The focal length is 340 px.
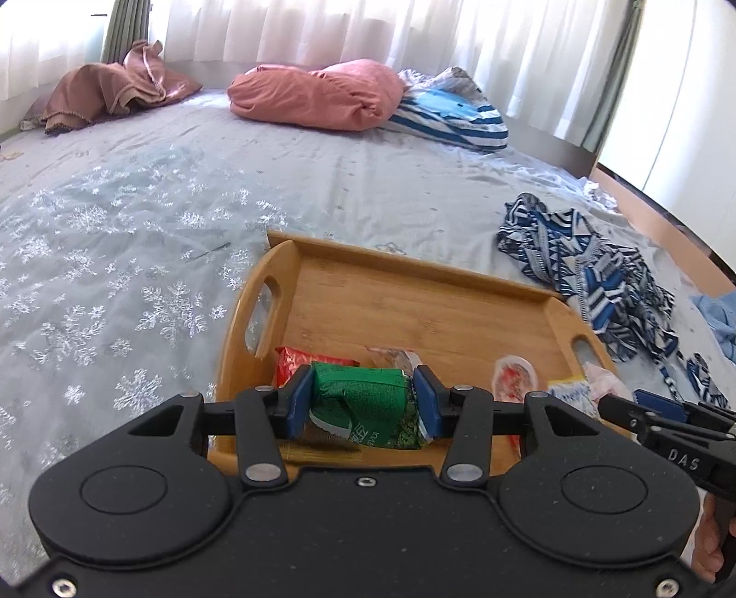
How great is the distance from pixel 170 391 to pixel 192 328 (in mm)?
63

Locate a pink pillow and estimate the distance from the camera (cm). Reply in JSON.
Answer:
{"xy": [318, 94], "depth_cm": 81.6}

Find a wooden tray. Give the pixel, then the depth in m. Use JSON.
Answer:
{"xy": [414, 295], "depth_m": 0.354}

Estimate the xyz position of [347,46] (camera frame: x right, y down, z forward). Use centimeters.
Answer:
(-7.7, -103.2, 118.9)

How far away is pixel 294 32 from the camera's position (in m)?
1.127

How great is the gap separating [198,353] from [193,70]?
1.530 metres

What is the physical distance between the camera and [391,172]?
69.3 cm

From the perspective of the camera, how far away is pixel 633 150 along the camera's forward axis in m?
1.025

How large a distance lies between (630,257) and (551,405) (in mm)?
669

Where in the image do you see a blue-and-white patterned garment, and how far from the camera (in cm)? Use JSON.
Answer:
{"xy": [594, 276], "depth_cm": 40.6}

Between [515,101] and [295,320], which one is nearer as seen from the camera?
[295,320]

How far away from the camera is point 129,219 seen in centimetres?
33.4

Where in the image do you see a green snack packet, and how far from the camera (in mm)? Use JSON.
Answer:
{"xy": [364, 405], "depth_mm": 133}

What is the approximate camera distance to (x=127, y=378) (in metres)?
0.200

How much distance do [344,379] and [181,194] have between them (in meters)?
0.410

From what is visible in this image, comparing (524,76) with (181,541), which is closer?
(181,541)

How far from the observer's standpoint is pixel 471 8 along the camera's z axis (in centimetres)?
105.1

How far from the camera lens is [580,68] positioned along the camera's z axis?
3.802ft

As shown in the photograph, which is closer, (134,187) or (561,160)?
(134,187)

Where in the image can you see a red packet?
[304,361]

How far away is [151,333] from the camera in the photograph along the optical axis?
0.234 meters

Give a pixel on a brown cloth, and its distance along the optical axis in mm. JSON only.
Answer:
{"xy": [115, 92], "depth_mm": 683}

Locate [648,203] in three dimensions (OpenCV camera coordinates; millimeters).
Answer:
(1103, -340, 968)
